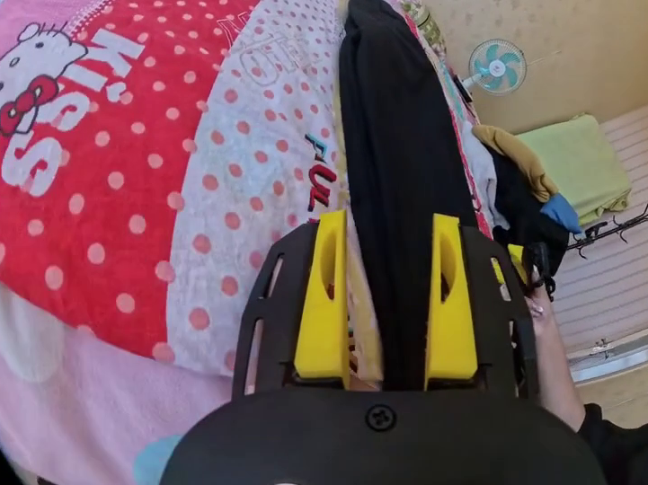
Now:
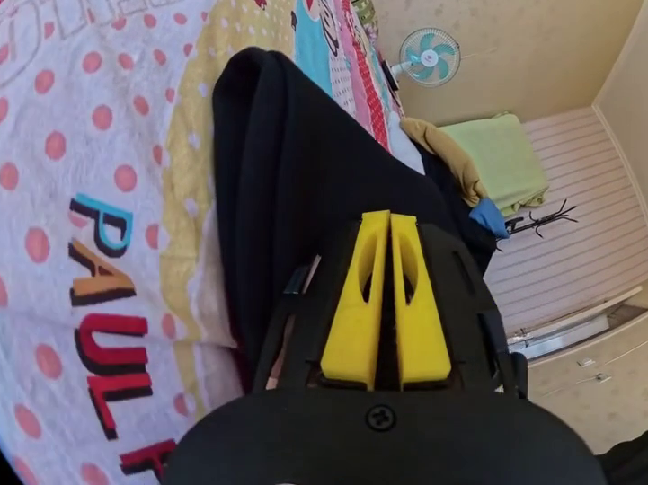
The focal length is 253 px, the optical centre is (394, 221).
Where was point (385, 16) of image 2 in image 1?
[450, 34]
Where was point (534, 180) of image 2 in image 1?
[616, 183]
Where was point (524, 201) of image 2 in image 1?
[608, 205]
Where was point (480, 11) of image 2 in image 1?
[538, 16]
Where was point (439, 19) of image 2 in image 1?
[501, 29]
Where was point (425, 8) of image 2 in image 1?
[486, 21]
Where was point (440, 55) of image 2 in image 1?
[507, 64]
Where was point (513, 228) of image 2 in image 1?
[596, 234]
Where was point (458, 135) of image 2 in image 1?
[535, 139]
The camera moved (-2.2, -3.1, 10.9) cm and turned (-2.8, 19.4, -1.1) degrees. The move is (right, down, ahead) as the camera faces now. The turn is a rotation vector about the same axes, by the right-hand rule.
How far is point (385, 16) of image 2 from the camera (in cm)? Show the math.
In image 1: (450, 34)
Lens distortion: too large to triangulate
Depth by eye ≈ 132.2 cm
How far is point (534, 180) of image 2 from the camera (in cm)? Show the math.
In image 1: (616, 183)
Lens distortion: too large to triangulate
Depth by eye ≈ 229.9 cm
